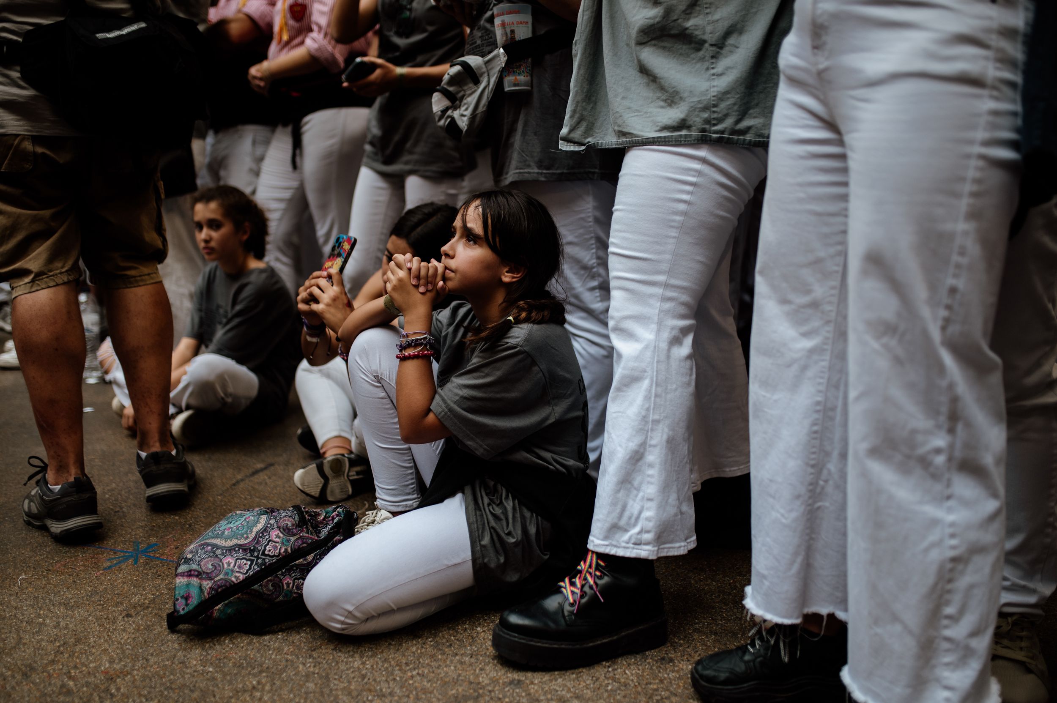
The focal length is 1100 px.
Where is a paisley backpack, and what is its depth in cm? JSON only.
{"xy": [255, 567], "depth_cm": 190.1}
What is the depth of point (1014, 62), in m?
1.370
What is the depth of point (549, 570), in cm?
192.5
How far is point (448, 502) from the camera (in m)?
1.917
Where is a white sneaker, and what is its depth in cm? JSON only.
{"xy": [334, 478], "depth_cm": 249.0}
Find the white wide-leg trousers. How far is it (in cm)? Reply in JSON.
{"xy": [673, 343], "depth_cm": 177.1}
